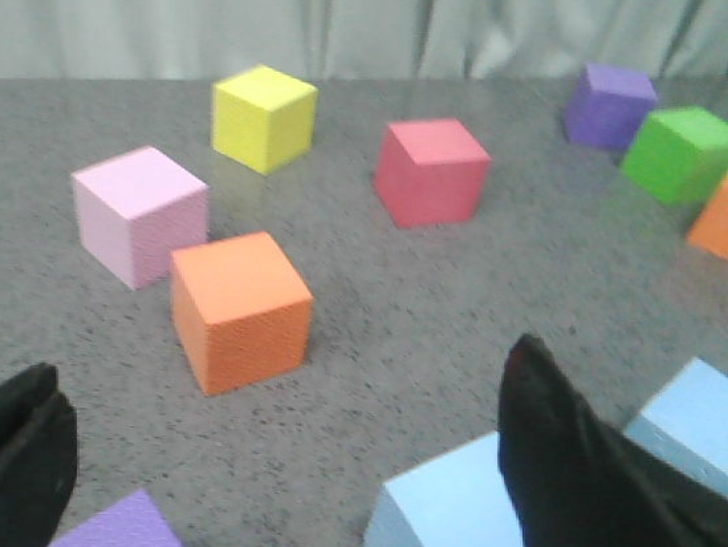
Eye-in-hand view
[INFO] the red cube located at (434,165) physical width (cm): 9.1
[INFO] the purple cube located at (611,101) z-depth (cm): 59.4
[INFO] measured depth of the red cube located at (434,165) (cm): 46.2
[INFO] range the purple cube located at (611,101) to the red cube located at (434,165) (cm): 24.1
